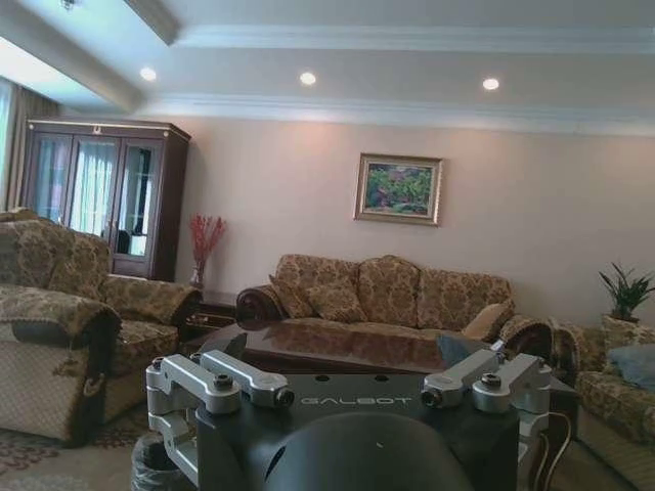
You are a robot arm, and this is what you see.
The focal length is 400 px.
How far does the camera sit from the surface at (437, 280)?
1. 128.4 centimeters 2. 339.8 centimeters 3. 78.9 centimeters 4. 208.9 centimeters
2
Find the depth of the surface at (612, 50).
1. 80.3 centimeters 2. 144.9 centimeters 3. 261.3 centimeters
3
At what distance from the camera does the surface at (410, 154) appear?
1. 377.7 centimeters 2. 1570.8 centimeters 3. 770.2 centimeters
1
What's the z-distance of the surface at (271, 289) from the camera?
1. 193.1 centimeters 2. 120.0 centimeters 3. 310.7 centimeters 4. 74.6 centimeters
3
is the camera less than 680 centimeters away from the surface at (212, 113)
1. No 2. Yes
2
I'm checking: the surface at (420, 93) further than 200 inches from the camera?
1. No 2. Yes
1
